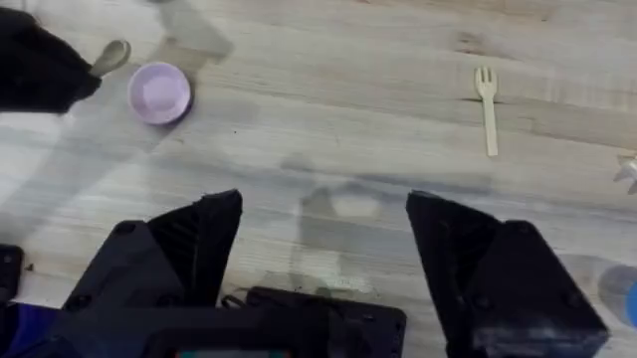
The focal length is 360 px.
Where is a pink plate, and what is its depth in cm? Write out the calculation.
Pixel: (160, 94)
Endpoints: (128, 93), (190, 93)
Size in the image = 190 − 128 = 62 px
Actual size ≈ 7.9 cm
Distance = focal length × actual size / size in the image = 360 × 7.9 / 62 = 45.9 cm
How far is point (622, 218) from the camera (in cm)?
46.0
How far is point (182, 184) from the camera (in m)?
0.47
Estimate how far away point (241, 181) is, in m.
0.47
